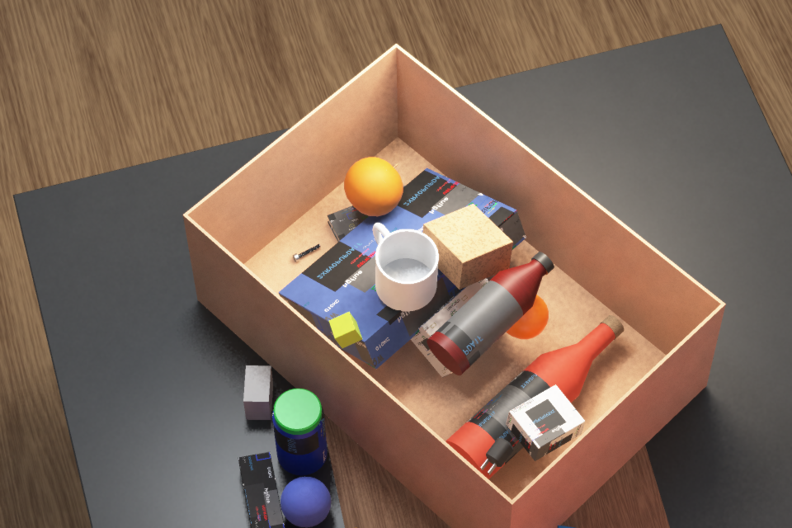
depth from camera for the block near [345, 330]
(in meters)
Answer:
2.84 m
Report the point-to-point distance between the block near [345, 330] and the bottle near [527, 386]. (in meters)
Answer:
0.26 m
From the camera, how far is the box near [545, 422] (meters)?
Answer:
2.81 m
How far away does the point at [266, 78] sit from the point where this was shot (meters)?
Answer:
4.07 m
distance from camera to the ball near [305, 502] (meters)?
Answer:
2.81 m
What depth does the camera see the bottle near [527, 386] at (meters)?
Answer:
2.88 m
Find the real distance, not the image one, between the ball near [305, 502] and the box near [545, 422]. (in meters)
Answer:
0.33 m
